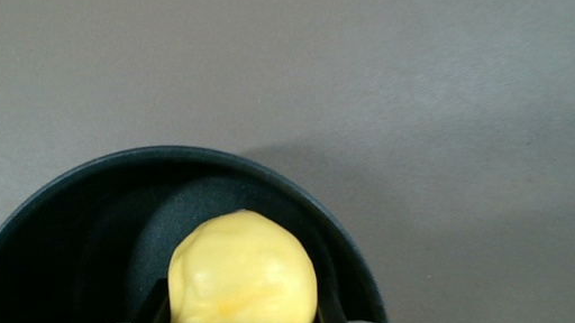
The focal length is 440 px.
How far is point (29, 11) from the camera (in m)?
0.26
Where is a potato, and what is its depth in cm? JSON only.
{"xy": [239, 313], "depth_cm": 12.5}
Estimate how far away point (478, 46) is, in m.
0.25
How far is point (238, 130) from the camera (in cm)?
25.2
